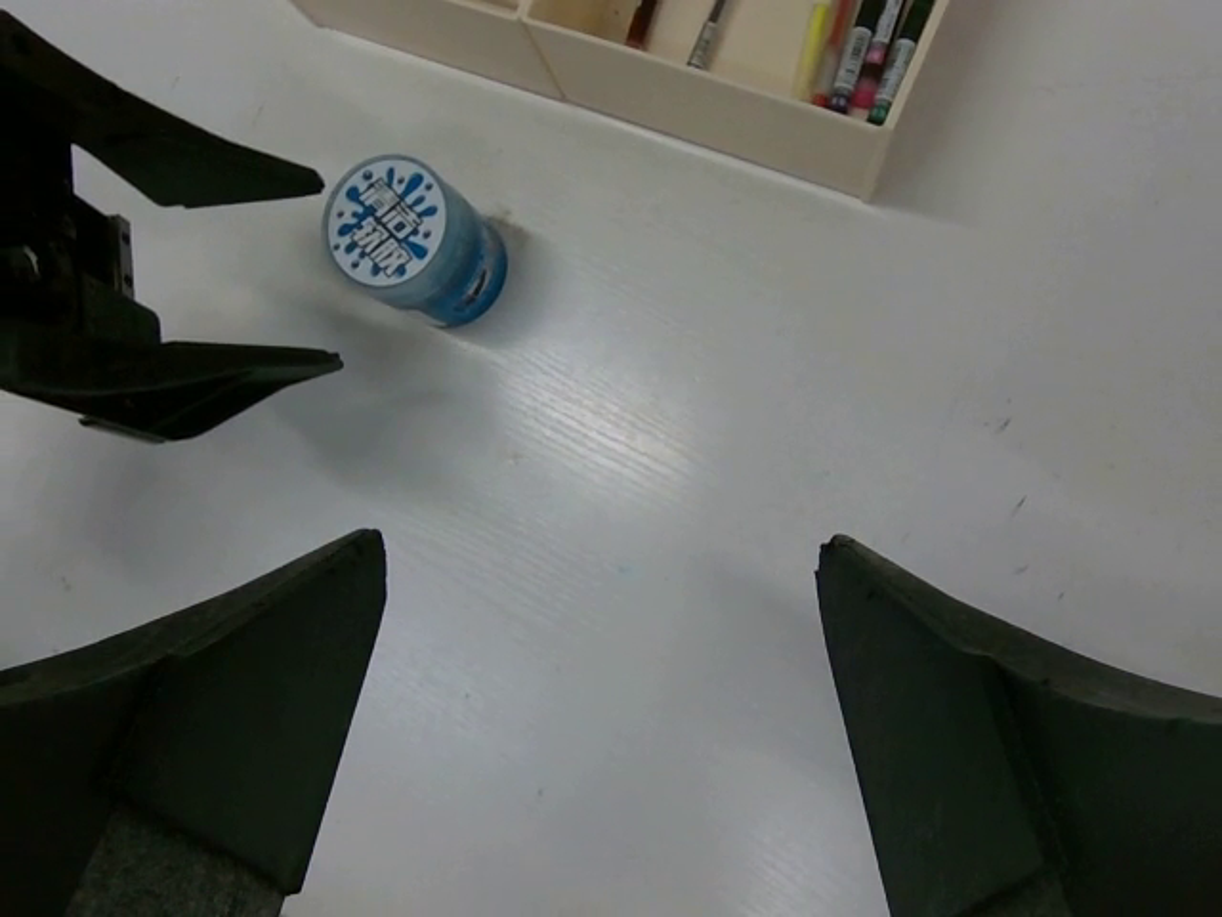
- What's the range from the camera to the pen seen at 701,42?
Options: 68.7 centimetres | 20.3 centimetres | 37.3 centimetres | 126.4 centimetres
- 37.3 centimetres
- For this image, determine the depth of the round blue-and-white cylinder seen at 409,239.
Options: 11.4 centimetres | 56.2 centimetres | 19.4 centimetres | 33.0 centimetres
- 33.0 centimetres
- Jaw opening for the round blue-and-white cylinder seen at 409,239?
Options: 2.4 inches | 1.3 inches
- 2.4 inches
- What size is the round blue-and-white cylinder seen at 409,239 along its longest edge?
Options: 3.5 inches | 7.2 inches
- 3.5 inches
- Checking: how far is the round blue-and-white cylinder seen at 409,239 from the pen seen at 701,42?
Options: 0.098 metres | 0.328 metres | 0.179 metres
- 0.179 metres
